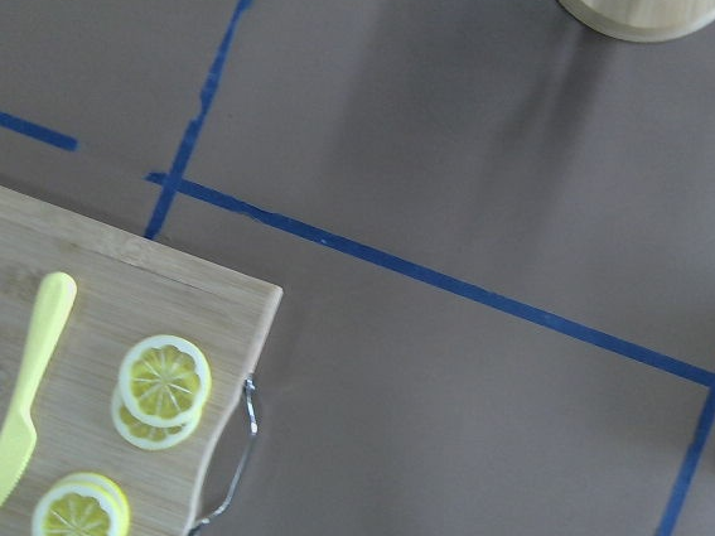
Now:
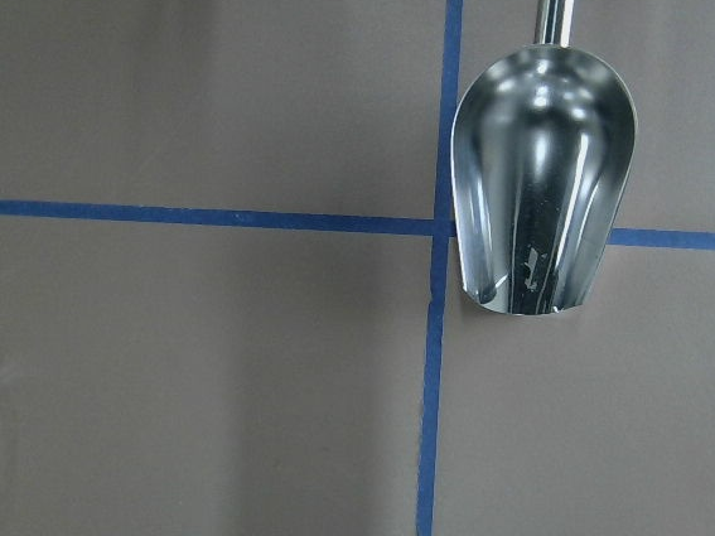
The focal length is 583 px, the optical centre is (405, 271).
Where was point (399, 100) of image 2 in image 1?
out of view
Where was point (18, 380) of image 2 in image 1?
[301, 400]
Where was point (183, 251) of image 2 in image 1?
[488, 332]
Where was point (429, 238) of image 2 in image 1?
[706, 388]
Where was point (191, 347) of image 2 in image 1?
[469, 419]
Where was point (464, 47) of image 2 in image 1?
out of view
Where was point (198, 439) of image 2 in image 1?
[452, 501]
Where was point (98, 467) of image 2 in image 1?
[353, 500]
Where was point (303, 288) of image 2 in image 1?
[585, 397]
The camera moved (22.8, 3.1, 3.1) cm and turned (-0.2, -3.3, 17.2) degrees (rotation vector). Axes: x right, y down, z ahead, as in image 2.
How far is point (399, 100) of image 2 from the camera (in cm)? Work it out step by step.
In image 1: out of view, so can't triangulate
Estimated depth ≈ 35.7 cm
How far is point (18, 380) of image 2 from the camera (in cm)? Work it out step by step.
In image 1: (301, 400)
Lens distortion: small
Without the rotation = (301, 400) rotated by (0.2, 3.3, -17.2) degrees = (377, 417)
Disparity in x = 377 - 18 = 359 px
Pixels from centre = 377 - 405 = -28 px
Depth = (focal length × move right - pixels from centre × move ahead) / disparity = (583 × 22.8 - (-28) × 3.1) / 359 = (13292.4 - (-86.8)) / 359 = 13379.2 / 359 = 37.3 cm
